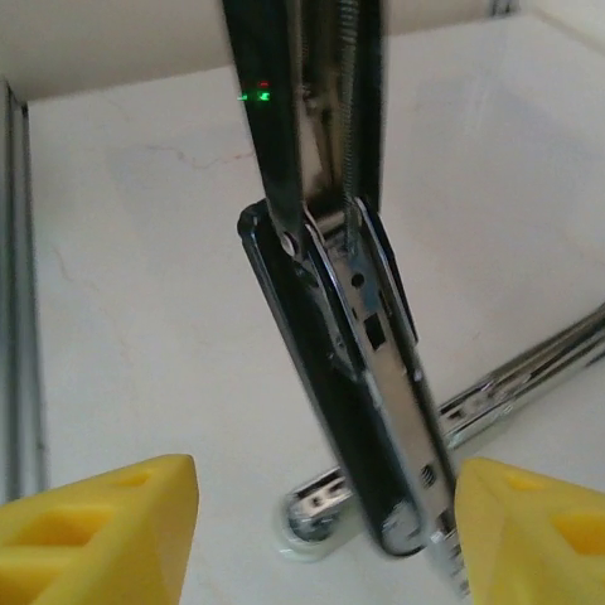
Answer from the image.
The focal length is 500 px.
[INFO] in-plane offset from the gripper's centerline to the stapler located at (306, 56): Left by 0.2 inches and up by 2.8 inches.
[INFO] axial distance tip to the stapler located at (306, 56): 1.5 inches.
